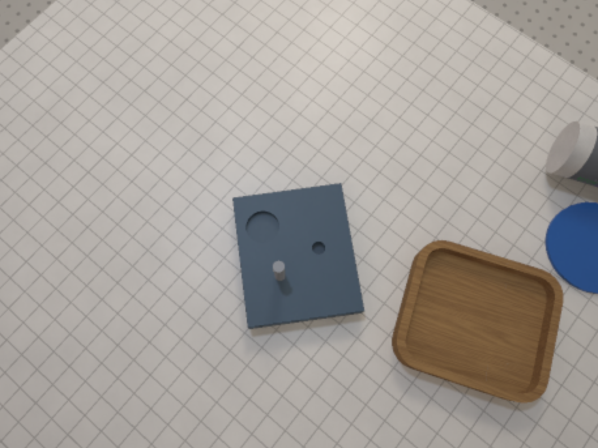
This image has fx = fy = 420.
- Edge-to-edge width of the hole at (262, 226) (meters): 0.031
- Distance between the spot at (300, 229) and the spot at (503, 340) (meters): 0.205
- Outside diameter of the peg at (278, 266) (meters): 0.010
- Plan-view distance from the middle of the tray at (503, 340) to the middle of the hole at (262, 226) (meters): 0.208
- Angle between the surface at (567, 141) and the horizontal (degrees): 90
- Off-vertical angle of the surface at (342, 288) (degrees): 90
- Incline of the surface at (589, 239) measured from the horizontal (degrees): 0
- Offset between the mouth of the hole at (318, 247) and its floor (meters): 0.008
